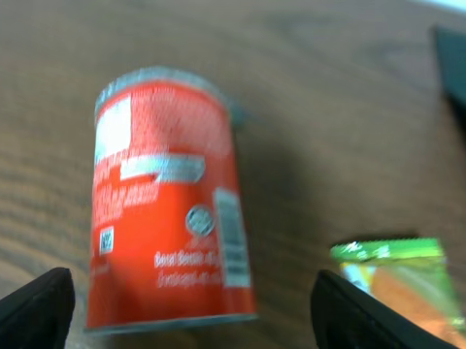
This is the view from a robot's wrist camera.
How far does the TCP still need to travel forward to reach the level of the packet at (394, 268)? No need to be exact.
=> 0.06 m.
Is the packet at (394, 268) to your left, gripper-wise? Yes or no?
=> No.
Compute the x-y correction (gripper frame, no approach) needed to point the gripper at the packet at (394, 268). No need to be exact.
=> Right: 0.11 m, down: 0.05 m.
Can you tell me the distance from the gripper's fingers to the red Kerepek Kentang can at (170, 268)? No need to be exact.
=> 0.01 m.
